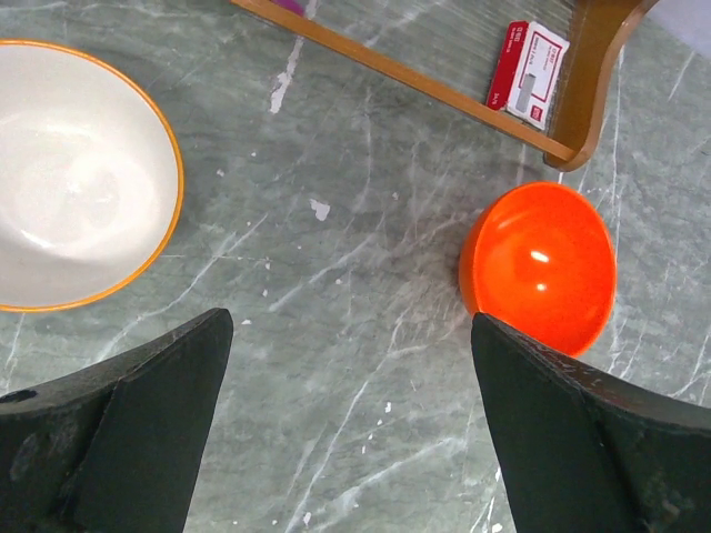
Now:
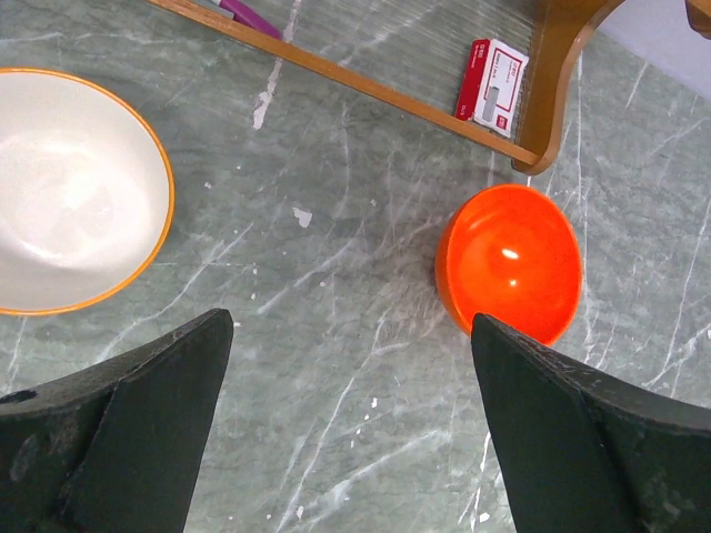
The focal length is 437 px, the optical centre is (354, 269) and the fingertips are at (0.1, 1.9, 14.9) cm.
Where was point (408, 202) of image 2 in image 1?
[432, 197]
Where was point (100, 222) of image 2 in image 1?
[105, 210]
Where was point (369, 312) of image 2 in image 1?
[386, 312]
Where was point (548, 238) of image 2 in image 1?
[580, 240]
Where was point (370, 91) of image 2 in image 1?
[397, 75]
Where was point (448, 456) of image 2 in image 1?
[462, 465]
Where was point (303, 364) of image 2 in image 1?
[316, 366]
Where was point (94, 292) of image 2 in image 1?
[98, 287]
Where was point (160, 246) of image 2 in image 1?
[169, 236]
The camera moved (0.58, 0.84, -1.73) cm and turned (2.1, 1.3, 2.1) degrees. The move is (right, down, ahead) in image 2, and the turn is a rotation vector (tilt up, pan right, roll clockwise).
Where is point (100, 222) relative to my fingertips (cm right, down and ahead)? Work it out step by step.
Match in image 1: (105, 210)
Lens distortion: small
With the camera's turn undone = (105, 210) rotated by (-2.1, -1.3, -2.1) degrees = (91, 235)
Shift in y = 235 - 222 = 13 px
Pixels from centre = 235 - 269 = -34 px
Depth = (focal length × move down - pixels from centre × move ahead) / shift = (437 × 0.84 - (-34) × (-1.73)) / 13 = (367.08 - 58.82) / 13 = 308.26 / 13 = 23.7 cm
Right of the camera = (x - centre x) × depth / focal length = (100 - 354) × 23.7 / 437 = -13.8 cm
Down from the camera = (y - centre y) × depth / focal length = (222 - 269) × 23.7 / 437 = -2.5 cm
Offset = (right, down, depth) - fingertips = (-13.8, -2.5, 23.7) - (0.1, 1.9, 14.9) = (-13.9, -4.4, 8.8) cm
If I closed now, would that point be between the fingertips? no
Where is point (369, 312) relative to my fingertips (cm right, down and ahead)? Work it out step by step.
Match in image 1: (386, 312)
Lens distortion: small
With the camera's turn undone = (386, 312) rotated by (-2.1, -1.3, -2.1) degrees = (378, 327)
Shift in y = 327 - 312 = 15 px
Pixels from centre = 327 - 269 = 58 px
Depth = (focal length × move down - pixels from centre × move ahead) / shift = (437 × 0.84 - 58 × (-1.73)) / 15 = (367.08 - (-100.34)) / 15 = 467.42 / 15 = 31.2 cm
Right of the camera = (x - centre x) × depth / focal length = (369 - 354) × 31.2 / 437 = 1.1 cm
Down from the camera = (y - centre y) × depth / focal length = (312 - 269) × 31.2 / 437 = 3.1 cm
Offset = (right, down, depth) - fingertips = (1.1, 3.1, 31.2) - (0.1, 1.9, 14.9) = (1.0, 1.2, 16.3) cm
If I closed now, would that point be between the fingertips? no
